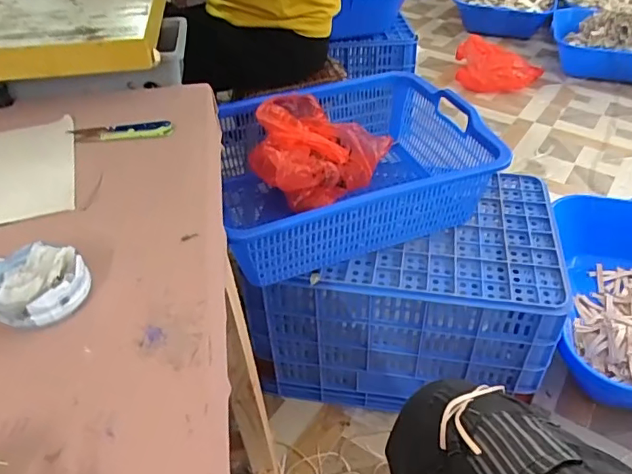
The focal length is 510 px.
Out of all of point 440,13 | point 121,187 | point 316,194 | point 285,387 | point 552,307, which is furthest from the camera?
point 440,13

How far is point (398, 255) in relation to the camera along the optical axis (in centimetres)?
92.6

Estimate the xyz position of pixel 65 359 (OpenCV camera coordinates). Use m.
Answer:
(-0.182, 0.089, 0.392)

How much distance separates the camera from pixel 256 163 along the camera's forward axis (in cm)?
95.3

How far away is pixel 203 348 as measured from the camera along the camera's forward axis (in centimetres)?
39.7

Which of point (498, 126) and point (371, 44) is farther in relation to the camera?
point (498, 126)

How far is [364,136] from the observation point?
947 millimetres

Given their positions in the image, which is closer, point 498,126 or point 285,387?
point 285,387

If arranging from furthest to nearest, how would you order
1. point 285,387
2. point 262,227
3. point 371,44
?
point 371,44 > point 285,387 > point 262,227

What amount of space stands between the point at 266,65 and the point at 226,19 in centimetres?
13.4

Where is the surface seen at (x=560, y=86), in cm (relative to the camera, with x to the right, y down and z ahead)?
(105.6, -65.0, 213.2)

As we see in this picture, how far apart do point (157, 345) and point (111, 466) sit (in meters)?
0.09

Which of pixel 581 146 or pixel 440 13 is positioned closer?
pixel 581 146

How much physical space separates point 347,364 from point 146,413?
0.70 metres

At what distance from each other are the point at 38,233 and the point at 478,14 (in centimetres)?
241.5

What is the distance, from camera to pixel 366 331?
3.130 feet

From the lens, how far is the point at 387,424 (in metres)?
1.07

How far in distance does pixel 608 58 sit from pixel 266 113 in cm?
179.5

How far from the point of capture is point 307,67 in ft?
3.66

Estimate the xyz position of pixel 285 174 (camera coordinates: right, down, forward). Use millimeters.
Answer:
(-50, -103, 855)

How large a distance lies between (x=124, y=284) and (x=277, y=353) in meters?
0.64

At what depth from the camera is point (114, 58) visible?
62.9 centimetres

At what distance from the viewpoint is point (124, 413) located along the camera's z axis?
35.6 cm
